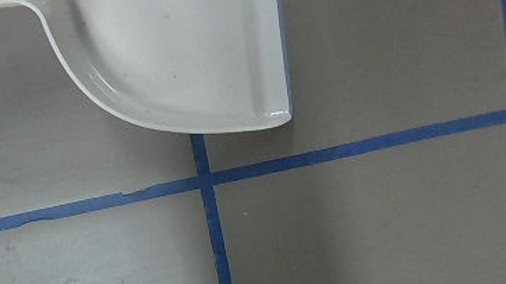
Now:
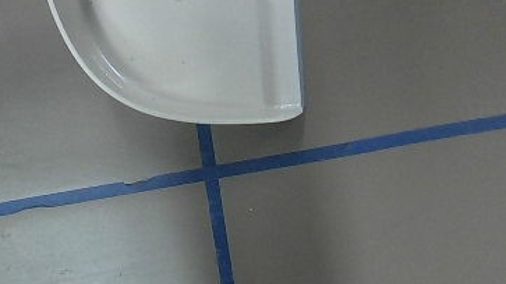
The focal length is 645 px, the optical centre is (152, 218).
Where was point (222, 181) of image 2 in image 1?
[217, 188]
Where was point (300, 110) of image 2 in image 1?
[288, 117]
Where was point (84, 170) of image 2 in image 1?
[84, 182]
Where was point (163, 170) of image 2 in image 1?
[160, 180]
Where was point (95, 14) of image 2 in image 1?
[88, 33]
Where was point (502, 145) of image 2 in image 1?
[487, 143]
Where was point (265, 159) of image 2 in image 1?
[257, 165]
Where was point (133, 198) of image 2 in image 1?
[131, 207]
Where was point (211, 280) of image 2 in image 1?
out of view
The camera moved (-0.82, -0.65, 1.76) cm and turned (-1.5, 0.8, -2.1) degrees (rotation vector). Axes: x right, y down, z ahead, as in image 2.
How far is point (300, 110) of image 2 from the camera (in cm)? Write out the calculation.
Match in image 1: (288, 117)
Lens distortion: small
With the camera's turn undone = (288, 117) rotated by (1.5, -0.8, 2.1) degrees = (283, 105)
Shift in x = 283 - 300 = -17 px
Pixels from centre = 283 - 152 = 131 px
Depth = (focal length × move right - pixels from centre × move ahead) / shift = (645 × (-0.82) - 131 × 1.76) / (-17) = (-528.9 - 230.56) / (-17) = -759.46 / (-17) = 44.7 cm
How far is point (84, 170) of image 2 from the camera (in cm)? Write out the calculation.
Match in image 1: (84, 182)
Lens distortion: small
With the camera's turn undone = (84, 182) rotated by (1.5, -0.8, 2.1) degrees = (76, 162)
Shift in x = 76 - 84 = -8 px, too small to triangulate
Depth by eye ≈ 46.5 cm
